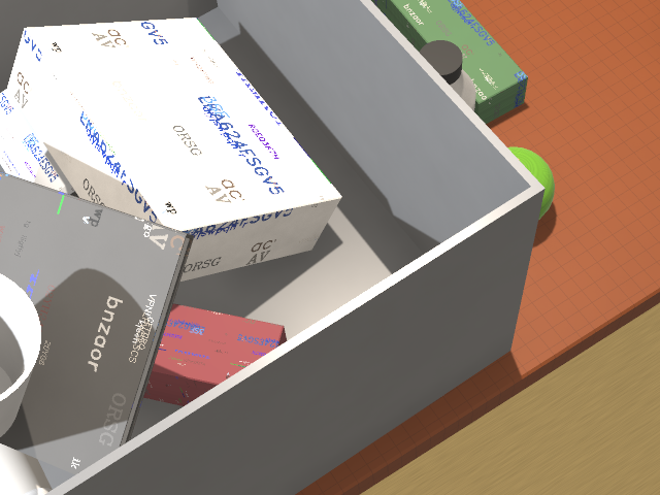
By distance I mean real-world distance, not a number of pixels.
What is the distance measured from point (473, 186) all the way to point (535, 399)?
3.648 ft

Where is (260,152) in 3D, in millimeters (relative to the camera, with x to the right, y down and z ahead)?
(-50, -69, 823)

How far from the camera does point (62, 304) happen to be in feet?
2.223

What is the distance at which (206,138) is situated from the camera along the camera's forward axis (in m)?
0.808

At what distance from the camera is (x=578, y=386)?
1758 mm

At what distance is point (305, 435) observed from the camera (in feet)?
2.290

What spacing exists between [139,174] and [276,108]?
0.664 ft

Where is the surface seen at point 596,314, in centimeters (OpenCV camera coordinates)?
(19.2, 4.8, 82.7)

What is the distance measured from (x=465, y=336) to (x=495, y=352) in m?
0.071

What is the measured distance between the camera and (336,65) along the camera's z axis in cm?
79.6

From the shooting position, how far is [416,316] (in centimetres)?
65.5

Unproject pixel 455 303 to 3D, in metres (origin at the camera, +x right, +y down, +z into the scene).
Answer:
(0.074, 0.033, 0.678)

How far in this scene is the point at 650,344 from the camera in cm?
178.4

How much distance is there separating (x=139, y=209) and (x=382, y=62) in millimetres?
184

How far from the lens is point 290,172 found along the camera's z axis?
0.820m

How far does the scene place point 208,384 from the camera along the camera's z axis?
0.751 m

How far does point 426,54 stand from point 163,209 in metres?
0.209

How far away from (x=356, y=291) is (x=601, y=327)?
0.178m
